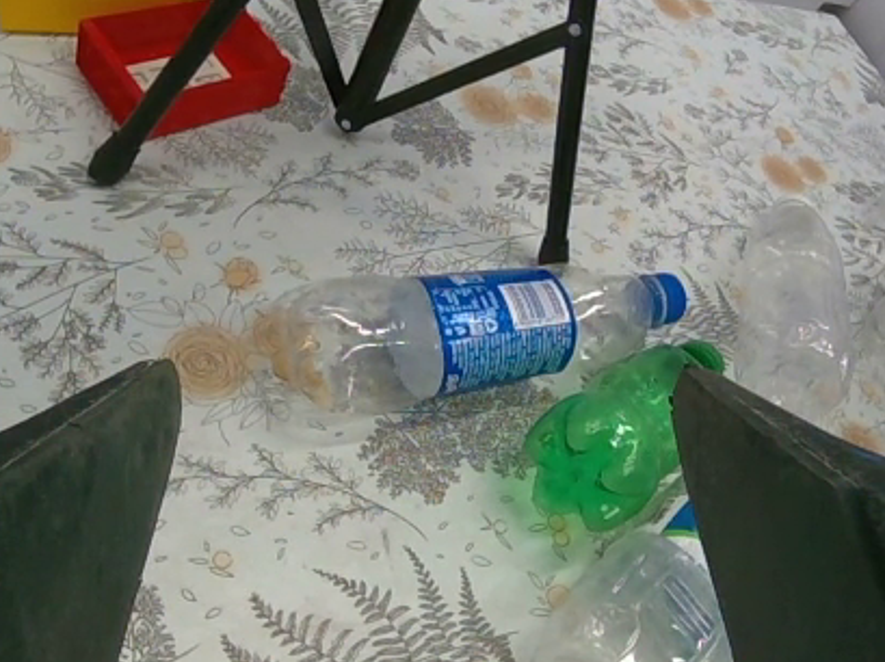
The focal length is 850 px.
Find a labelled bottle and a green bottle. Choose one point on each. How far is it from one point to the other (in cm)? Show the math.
Labelled bottle: at (373, 345), depth ≈ 39.9 cm
Green bottle: at (604, 448), depth ≈ 37.4 cm
Gap in the image plane ≈ 11.3 cm
Depth gap = 39.9 - 37.4 = 2.5 cm
Total distance = sqrt(gap in the image plane^2 + depth gap^2) = sqrt(11.3^2 + 2.5^2) = 11.6 cm
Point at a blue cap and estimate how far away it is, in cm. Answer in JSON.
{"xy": [665, 286], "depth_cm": 47.6}
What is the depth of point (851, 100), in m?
0.802
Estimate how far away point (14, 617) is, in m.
0.093
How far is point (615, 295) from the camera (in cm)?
45.5
